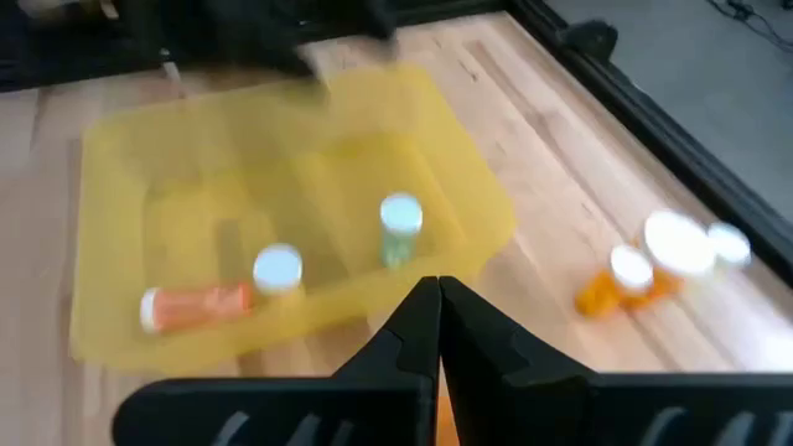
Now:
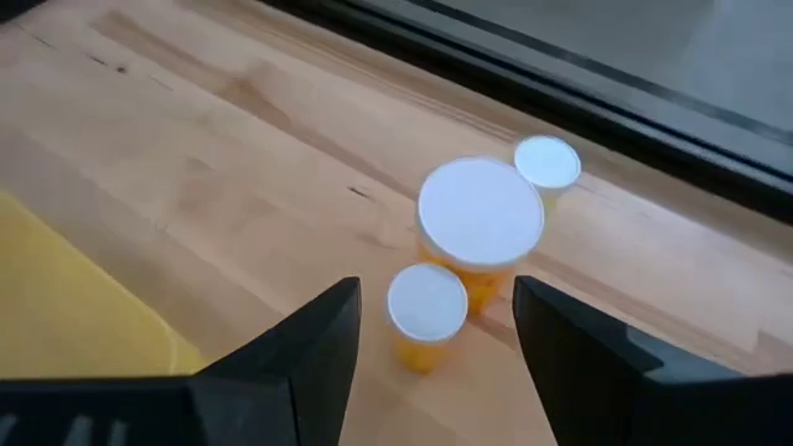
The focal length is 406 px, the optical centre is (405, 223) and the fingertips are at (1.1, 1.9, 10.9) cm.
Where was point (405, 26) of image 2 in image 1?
[648, 118]
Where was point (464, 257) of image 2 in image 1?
[661, 258]
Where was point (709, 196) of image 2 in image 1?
out of view
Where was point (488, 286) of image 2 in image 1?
[659, 287]
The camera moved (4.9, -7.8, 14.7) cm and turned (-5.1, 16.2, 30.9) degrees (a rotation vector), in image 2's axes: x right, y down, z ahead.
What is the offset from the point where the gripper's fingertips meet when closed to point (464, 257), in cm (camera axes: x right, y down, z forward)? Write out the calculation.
Match in image 1: (661, 258)
Lens distortion: small
Corrected for the turn = (661, 258) rotated by (5.1, -16.2, -30.9) degrees = (503, 128)
Disparity in y = 128 - 257 = -129 px
Pixels from centre = 128 - 223 = -95 px
Depth = (focal length · move down - pixels from centre · move ahead) / disparity = (406 · (-7.8) - (-95) · 14.7) / (-129) = (-3166.8 - (-1396.5)) / (-129) = -1770.3 / (-129) = 13.7 cm
Right of the camera = (x - centre x) · depth / focal length = (464 - 405) · 13.7 / 406 = 2.0 cm
Down from the camera = (y - centre y) · depth / focal length = (257 - 223) · 13.7 / 406 = 1.1 cm
From the fingertips = (right, down, depth) - fingertips = (2.0, 1.1, 13.7) - (1.1, 1.9, 10.9) = (0.9, -0.8, 2.8) cm
Between the fingers? no
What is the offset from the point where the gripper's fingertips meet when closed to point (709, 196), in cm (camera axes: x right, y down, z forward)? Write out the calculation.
Match in image 1: out of view, so can't triangulate
Depth by eye ≈ 22.5 cm
Right of the camera ≈ 17.0 cm
Down from the camera ≈ -1.5 cm
From the fingertips = (right, down, depth) - fingertips = (17.0, -1.5, 22.5) - (1.1, 1.9, 10.9) = (15.9, -3.4, 11.6) cm
Between the fingers? no
